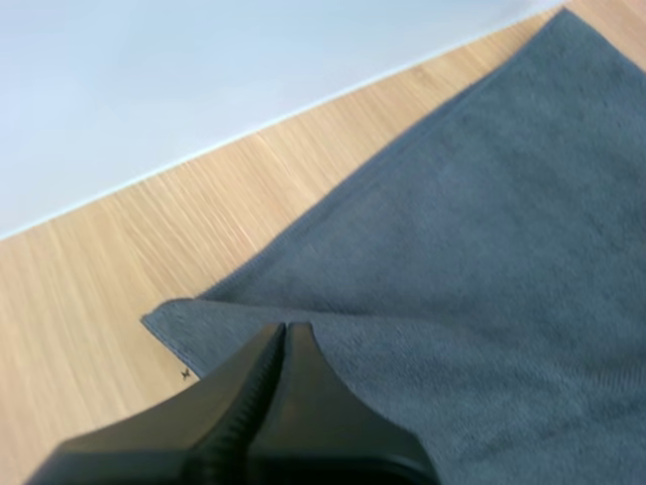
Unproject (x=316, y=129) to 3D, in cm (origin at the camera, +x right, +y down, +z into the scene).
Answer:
(-0.9, -7.3, 26.0)

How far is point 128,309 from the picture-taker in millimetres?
208

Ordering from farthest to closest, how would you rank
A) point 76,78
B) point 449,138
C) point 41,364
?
1. point 449,138
2. point 41,364
3. point 76,78

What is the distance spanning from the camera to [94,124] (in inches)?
7.25

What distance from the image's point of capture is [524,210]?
0.252 m

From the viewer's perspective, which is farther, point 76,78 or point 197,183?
point 197,183

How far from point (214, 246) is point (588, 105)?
0.287m

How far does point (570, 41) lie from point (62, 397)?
421mm

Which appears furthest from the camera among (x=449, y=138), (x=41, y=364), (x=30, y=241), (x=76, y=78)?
(x=449, y=138)

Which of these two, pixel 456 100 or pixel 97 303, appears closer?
pixel 97 303

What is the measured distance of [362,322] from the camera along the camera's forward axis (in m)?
0.215

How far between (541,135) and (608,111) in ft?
0.209

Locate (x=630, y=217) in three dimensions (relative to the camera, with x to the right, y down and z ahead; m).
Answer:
(0.200, -0.015, 0.259)

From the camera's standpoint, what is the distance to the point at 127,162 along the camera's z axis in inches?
8.60

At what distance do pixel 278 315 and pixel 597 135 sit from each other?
0.848 ft

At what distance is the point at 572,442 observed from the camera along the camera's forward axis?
0.204m

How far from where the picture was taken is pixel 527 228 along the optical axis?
247 millimetres

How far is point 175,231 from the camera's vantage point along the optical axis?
0.226 meters

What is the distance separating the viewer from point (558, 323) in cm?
22.7

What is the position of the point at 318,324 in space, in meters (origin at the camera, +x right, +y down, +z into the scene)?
(-0.006, 0.046, 0.211)

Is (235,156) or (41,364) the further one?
(235,156)

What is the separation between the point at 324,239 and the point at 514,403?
0.446 feet

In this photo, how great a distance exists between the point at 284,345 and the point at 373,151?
0.179 meters
